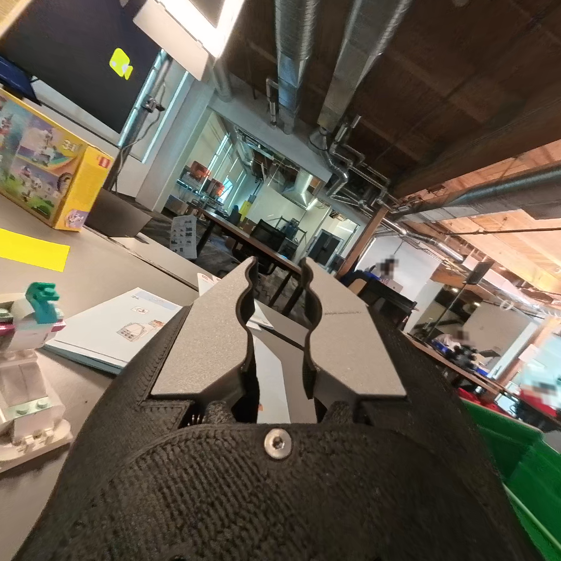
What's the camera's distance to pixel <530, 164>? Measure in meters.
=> 2.69 m.
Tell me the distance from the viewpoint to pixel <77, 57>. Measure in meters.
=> 1.39 m.
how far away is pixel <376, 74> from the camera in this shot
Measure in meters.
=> 3.13 m.
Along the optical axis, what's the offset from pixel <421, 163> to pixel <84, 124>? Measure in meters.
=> -0.63 m.
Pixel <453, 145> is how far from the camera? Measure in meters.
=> 3.44 m.
